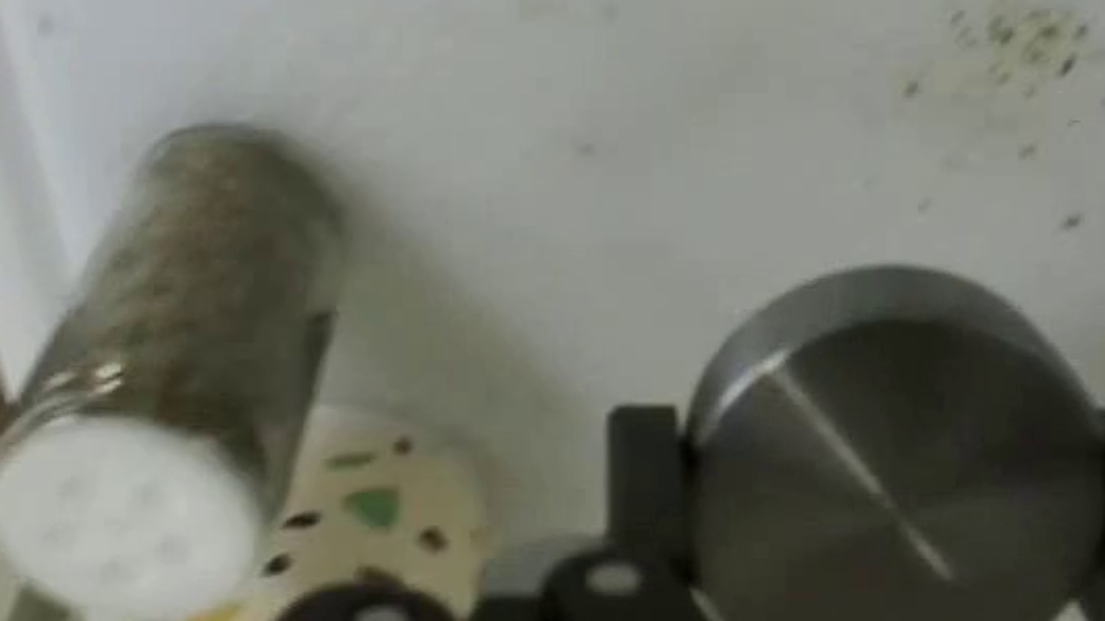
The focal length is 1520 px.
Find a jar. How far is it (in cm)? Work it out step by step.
Position in the image: (192, 312)
Edge pixels: (57, 326), (304, 426)
Apparent size = sqrt((304 - 57)^2 + (426 - 326)^2) = 266 px
True size: about 4.1 cm
Distance from the camera = focal length * true size / apparent size = 1520 * 4.1 / 266 = 23.4 cm
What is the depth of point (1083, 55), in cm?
27.5
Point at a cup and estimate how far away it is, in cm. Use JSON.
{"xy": [379, 509], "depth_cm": 29.6}
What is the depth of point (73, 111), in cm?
28.1
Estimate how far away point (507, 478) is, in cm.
33.5
